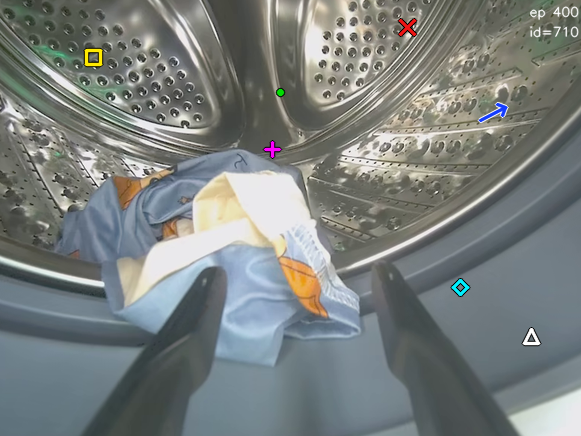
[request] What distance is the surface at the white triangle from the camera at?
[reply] around 4.7 inches
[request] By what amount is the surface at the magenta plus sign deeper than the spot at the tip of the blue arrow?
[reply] around 6.4 inches
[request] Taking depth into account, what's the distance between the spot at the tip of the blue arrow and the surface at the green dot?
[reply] around 9.1 inches
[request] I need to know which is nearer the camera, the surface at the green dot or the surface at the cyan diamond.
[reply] the surface at the cyan diamond
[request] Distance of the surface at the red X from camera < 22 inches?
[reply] yep
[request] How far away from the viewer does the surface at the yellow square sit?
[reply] around 14.6 inches
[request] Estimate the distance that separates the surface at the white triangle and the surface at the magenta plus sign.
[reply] around 14.2 inches
